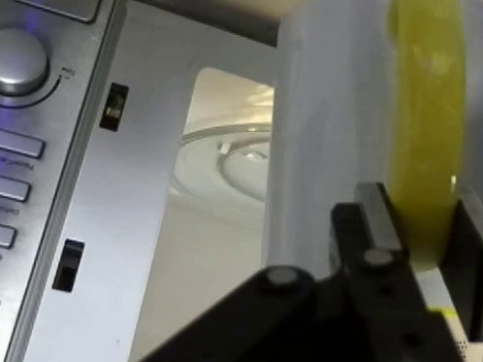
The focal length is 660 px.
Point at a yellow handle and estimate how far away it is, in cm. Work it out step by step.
Pixel: (425, 9)
Endpoints: (395, 124), (464, 124)
Apparent span = 464 - 395 = 69 px
True span ~ 1.6 cm
Depth = focal length * true span / apparent span = 660 * 1.6 / 69 = 15.3 cm
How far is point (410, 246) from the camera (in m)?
0.16
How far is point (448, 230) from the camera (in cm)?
15.9
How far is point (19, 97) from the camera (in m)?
0.32
